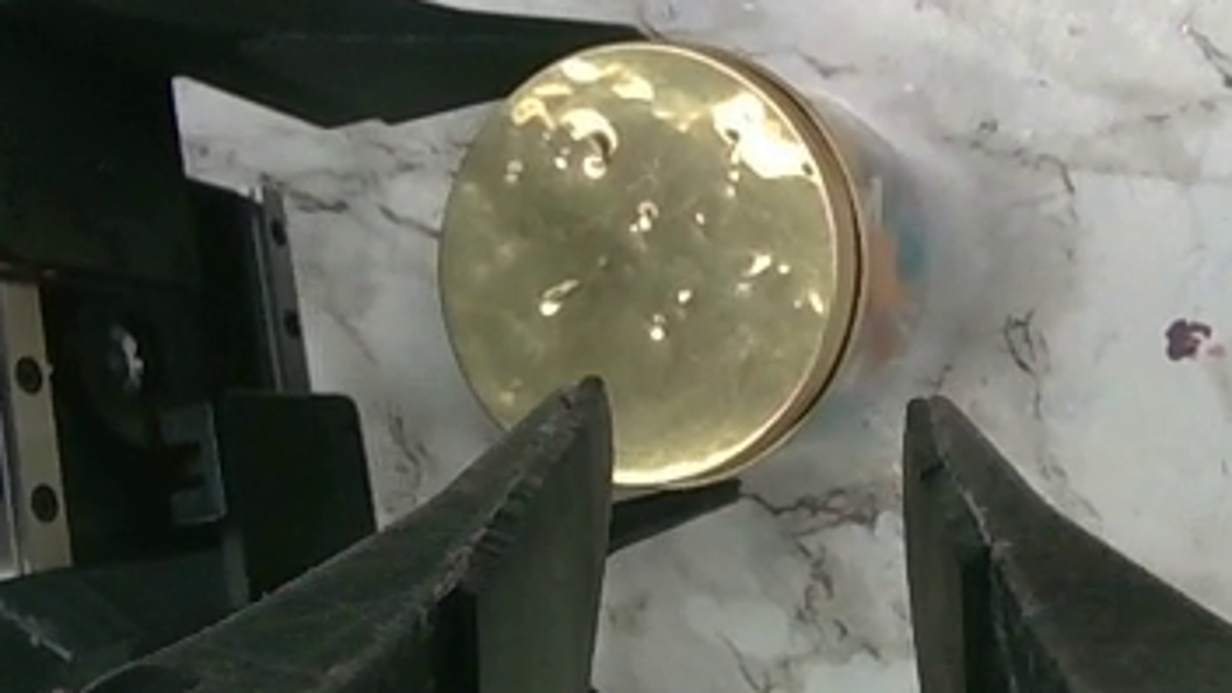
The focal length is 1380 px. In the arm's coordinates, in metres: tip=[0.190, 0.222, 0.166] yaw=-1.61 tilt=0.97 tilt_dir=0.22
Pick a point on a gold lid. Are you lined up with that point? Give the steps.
Gold lid: pixel (649, 222)
Going straight down, the gripper lands at: (1039, 377)
Error right in the image: about -0.056 m
Error up in the image: about 0.031 m
Image right, in the arm's axes = (cos(yaw), sin(yaw)) = (cos(-1.61), sin(-1.61)) = (-0.039, -0.999)
Image up, in the arm's axes = (-sin(yaw), cos(yaw)) = (0.999, -0.039)
Move = error right * image right + error up * image up = -0.056 * (-0.039, -0.999) + 0.031 * (0.999, -0.039) = (0.033, 0.055) m
New position = tip + move = (0.190, 0.222) + (0.033, 0.055) = (0.223, 0.277) m
Distance to move = sqrt(0.033^2 + 0.055^2) = 0.064 m
Lined up (within 0.02 m)? 0.064 >= 0.02, so no
